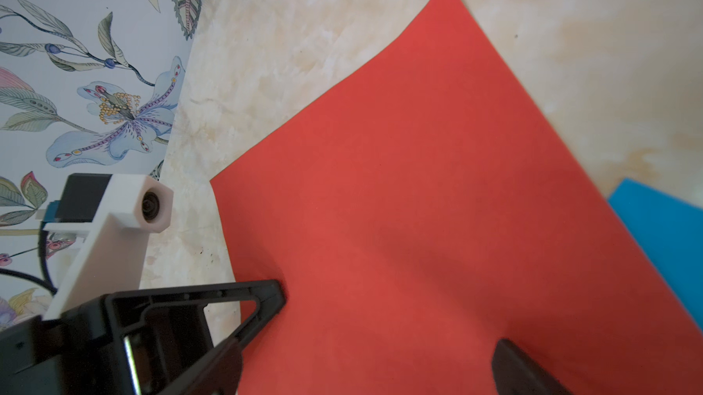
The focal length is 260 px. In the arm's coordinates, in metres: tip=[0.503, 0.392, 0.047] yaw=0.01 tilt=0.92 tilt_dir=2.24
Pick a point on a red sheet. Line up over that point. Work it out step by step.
Red sheet: pixel (431, 225)
Spot straight below the gripper: (405, 346)
Error right in the image ≈ 0.015 m
Error up in the image ≈ 0.048 m
Image right, in the arm's axes = (cos(yaw), sin(yaw)) = (cos(0.01), sin(0.01)) = (1.000, 0.010)
Image up, in the arm's axes = (-sin(yaw), cos(yaw)) = (-0.010, 1.000)
Move = error right * image right + error up * image up = 0.015 * (1.000, 0.010) + 0.048 * (-0.010, 1.000) = (0.015, 0.048) m
Goal = tip + move = (0.503, 0.392) + (0.015, 0.048) = (0.518, 0.440) m
Length of the move = sqrt(0.015^2 + 0.048^2) = 0.050 m
Already lined up (within 0.02 m)? 0.050 >= 0.02, so no
